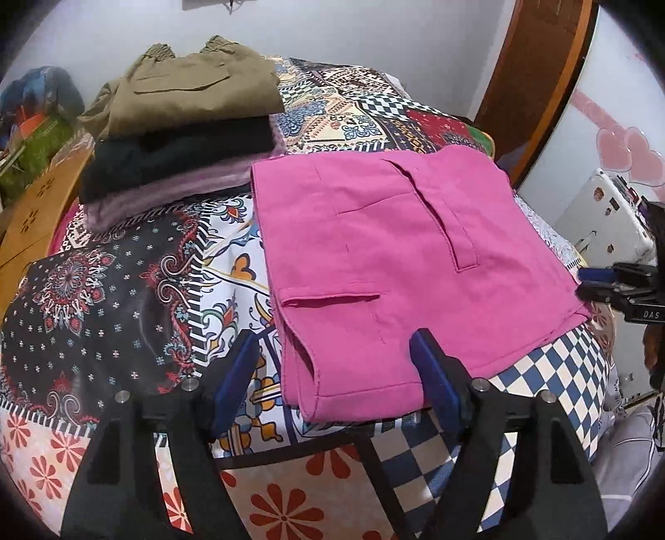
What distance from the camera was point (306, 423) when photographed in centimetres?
10.1

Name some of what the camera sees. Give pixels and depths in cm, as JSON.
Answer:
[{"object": "patchwork bedspread", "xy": [125, 291], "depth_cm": 15.4}, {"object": "pink pants", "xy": [398, 266], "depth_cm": 12.7}]

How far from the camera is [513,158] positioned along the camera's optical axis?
52.06 inches

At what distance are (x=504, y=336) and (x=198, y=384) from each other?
0.14 metres

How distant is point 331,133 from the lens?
293mm

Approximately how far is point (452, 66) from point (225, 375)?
7.613 feet

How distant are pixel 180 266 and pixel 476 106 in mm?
2572

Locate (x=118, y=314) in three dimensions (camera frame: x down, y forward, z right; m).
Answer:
(0.036, 0.142, -0.165)

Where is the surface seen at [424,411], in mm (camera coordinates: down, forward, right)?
(64, 95, 41)

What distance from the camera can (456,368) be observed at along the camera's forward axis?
0.08m

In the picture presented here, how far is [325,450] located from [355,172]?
16.2cm

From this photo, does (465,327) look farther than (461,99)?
No

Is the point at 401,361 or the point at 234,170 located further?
the point at 234,170

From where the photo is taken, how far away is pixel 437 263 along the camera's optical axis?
0.433 ft

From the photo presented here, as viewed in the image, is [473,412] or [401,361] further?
[401,361]

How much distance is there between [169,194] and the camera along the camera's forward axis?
9.34 inches

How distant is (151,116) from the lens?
17.1cm

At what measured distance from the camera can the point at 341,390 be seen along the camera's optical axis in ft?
0.28
